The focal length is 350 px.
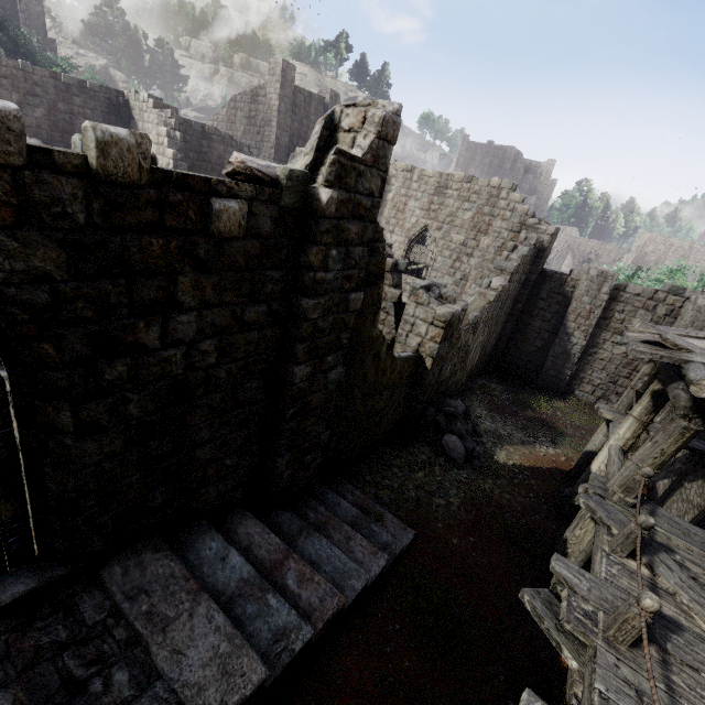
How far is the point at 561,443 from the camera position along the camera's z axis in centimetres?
1334

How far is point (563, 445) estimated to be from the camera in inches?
520

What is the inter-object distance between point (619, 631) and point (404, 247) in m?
19.1

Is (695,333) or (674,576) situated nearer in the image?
(674,576)

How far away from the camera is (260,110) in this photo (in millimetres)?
25734

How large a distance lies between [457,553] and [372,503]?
6.83 ft

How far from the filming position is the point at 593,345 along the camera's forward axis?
1755 cm

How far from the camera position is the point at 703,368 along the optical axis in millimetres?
5824

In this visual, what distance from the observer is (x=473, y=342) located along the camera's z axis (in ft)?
47.1

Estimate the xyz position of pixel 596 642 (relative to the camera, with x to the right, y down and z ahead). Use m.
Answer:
(2.84, 3.38, 4.10)

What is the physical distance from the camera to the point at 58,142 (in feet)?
55.5

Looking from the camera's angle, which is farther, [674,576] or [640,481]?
[640,481]

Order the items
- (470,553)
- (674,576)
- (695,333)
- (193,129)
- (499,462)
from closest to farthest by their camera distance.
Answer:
(674,576), (470,553), (695,333), (499,462), (193,129)

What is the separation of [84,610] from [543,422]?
607 inches

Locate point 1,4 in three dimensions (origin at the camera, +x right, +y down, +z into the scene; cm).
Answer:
(-3201, -3170, 3216)

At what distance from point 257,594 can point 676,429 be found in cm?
714

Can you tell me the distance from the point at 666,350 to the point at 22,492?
9883mm

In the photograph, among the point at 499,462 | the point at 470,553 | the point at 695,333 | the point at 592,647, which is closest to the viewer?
the point at 592,647

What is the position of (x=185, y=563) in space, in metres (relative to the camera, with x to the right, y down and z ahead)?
(-2.33, 2.95, 4.93)

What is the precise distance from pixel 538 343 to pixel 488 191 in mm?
8157

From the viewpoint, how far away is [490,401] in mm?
15438

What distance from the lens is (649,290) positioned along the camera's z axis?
1602 centimetres

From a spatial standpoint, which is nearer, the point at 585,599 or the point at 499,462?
the point at 585,599
